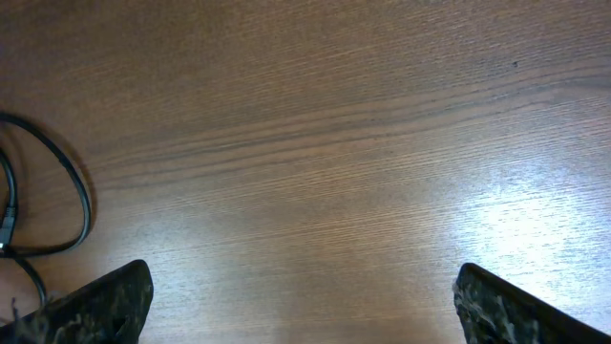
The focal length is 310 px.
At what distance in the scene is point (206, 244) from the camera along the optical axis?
0.299 metres

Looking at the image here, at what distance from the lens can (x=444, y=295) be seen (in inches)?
11.24

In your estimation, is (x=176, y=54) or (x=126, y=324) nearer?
(x=126, y=324)

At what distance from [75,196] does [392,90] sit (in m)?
0.308

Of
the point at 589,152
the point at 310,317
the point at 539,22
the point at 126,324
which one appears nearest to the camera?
the point at 126,324

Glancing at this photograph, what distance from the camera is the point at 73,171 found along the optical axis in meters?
0.288

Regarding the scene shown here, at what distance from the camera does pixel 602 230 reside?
247 millimetres

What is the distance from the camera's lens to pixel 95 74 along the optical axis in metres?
0.255

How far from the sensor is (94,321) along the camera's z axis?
0.230 feet

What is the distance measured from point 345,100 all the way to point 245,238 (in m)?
0.154

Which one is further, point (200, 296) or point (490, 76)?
point (200, 296)

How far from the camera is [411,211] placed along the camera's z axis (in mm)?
261

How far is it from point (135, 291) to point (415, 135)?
213mm

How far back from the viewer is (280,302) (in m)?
0.312

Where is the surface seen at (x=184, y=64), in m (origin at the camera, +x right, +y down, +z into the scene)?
(-0.093, -0.084, 0.244)

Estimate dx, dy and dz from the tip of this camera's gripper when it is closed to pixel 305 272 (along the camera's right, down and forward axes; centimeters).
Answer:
(0.3, 6.3, 20.1)

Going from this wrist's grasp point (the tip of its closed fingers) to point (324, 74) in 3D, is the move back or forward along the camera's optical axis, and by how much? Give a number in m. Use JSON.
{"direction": "forward", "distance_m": 0.138}

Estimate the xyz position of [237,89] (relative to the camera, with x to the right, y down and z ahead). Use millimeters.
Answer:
(-52, -64, 245)

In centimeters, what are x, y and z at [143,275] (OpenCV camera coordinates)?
(-4.7, 3.1, 9.1)

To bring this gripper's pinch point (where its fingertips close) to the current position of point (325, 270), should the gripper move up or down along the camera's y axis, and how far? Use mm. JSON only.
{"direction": "down", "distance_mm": 60}

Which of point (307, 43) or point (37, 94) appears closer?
point (307, 43)

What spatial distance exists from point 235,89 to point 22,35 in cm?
18.3

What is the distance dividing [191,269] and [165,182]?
0.095 metres

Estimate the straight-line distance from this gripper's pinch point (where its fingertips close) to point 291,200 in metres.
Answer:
0.177

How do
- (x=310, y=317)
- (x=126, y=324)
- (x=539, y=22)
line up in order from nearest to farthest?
(x=126, y=324)
(x=539, y=22)
(x=310, y=317)

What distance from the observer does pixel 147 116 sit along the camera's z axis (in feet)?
0.860

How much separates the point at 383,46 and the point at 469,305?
0.608ft
